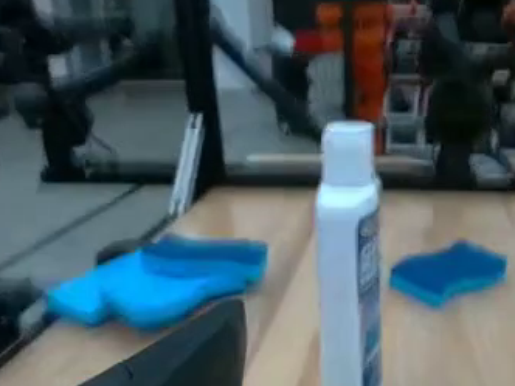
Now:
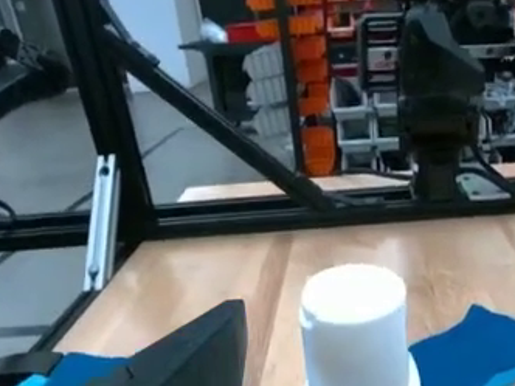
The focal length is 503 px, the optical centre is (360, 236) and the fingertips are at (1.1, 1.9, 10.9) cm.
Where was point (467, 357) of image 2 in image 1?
[447, 268]
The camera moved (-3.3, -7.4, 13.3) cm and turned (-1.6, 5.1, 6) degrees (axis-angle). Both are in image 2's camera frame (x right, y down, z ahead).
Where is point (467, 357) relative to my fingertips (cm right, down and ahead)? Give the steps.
Same point in image 1: (447, 268)
Lens distortion: small
Without the rotation = (447, 268) rotated by (1.6, -5.1, -6) degrees = (404, 247)
Shift in y = 247 - 357 = -110 px
Pixels from centre = 247 - 236 = 11 px
Depth = (focal length × move down - pixels from centre × move ahead) / shift = (503 × (-7.4) - 11 × 13.3) / (-110) = (-3722.2 - 146.3) / (-110) = -3868.5 / (-110) = 35.2 cm
Right of the camera = (x - centre x) × depth / focal length = (467 - 360) × 35.2 / 503 = 7.5 cm
Down from the camera = (y - centre y) × depth / focal length = (357 - 236) × 35.2 / 503 = 8.5 cm
Offset = (right, down, depth) - fingertips = (7.5, 8.5, 35.2) - (1.1, 1.9, 10.9) = (6.4, 6.6, 24.3) cm
Between the fingers? no
